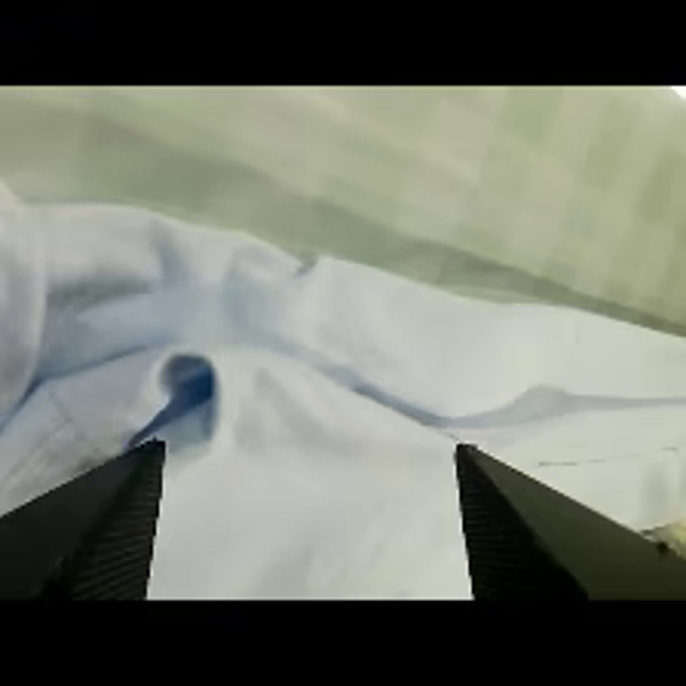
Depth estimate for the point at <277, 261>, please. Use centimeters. 23.3 centimeters
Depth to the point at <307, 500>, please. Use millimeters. 292 millimeters
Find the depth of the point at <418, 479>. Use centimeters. 34.4 centimeters
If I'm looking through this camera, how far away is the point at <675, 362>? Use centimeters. 52.4 centimeters
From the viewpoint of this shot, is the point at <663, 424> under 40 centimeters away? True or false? false
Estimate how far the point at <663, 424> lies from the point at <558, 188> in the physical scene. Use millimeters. 298 millimeters
